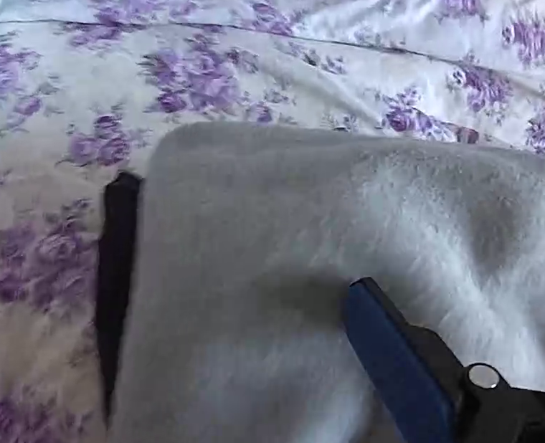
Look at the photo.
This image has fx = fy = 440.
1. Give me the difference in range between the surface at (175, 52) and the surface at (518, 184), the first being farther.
15.7 centimeters
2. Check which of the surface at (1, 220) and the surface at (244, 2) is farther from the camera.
The surface at (244, 2)
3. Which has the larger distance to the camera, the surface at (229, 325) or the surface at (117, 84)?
The surface at (117, 84)
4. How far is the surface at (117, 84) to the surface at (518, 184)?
25.6 centimeters
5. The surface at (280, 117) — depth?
29.1 centimeters
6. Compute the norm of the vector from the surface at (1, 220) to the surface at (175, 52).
16.7 centimeters
